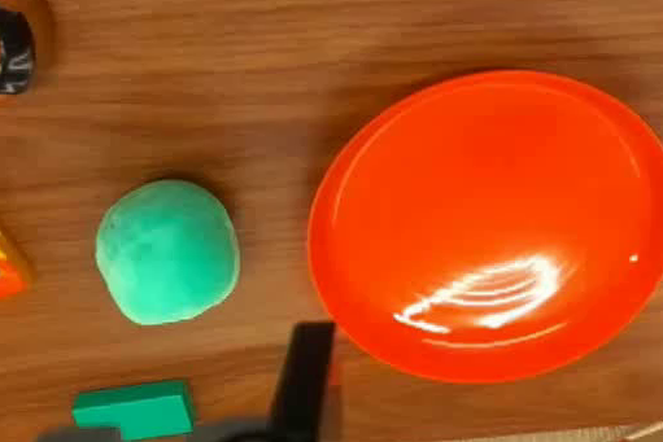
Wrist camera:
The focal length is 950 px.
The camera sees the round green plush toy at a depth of 41.0 cm.
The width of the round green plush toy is 5.9 cm.
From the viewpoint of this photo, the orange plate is 46.9 cm away.
